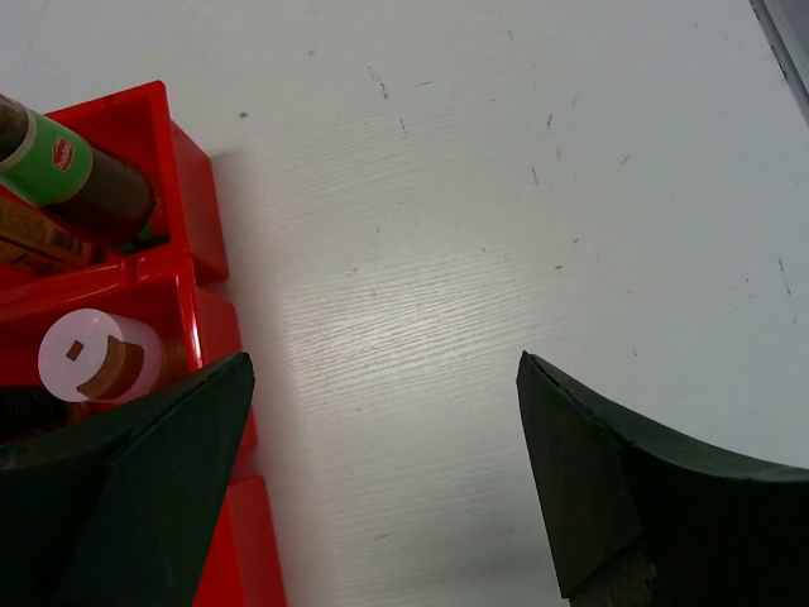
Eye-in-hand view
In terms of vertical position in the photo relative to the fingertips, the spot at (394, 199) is further up.
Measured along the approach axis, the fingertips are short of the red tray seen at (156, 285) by 11 cm.
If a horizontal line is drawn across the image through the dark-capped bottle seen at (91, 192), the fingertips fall below it.
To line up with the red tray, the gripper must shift left.
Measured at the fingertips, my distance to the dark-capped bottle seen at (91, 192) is 20 cm.
